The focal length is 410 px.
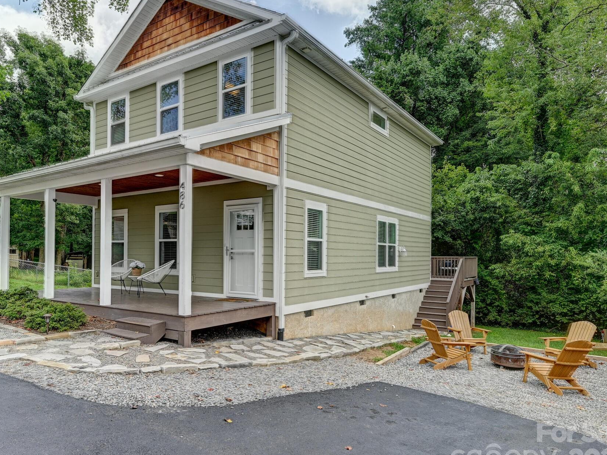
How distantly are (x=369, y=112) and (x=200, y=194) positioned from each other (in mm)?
5277

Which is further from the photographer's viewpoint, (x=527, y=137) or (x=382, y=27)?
(x=382, y=27)

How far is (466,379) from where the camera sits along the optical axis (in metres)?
6.87

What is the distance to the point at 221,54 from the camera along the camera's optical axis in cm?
858

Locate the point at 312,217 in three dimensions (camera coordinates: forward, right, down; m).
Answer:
(9.08, 0.19, -0.22)

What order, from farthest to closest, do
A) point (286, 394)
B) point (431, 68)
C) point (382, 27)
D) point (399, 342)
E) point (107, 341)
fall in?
point (382, 27), point (431, 68), point (399, 342), point (107, 341), point (286, 394)

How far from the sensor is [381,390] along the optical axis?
5.68 m

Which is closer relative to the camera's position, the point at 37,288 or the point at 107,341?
the point at 107,341

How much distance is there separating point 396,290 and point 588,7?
42.7 feet

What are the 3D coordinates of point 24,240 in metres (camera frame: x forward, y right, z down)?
(23.62, -16.44, 0.76)

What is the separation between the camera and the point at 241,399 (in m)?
4.59

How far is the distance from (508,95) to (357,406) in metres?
17.7

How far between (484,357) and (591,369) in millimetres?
1846

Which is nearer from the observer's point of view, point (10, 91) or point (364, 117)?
point (364, 117)

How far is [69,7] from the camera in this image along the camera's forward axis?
39.6 feet

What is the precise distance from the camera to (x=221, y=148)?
261 inches

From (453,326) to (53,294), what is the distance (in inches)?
339

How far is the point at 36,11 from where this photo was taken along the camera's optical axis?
39.5 ft

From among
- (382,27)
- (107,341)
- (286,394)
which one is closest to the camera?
(286,394)

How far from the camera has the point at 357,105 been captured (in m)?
10.8

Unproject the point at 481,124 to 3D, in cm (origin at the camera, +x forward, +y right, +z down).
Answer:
(2278, 963, -559)

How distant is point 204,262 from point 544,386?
21.6ft

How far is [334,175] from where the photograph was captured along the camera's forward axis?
982 cm
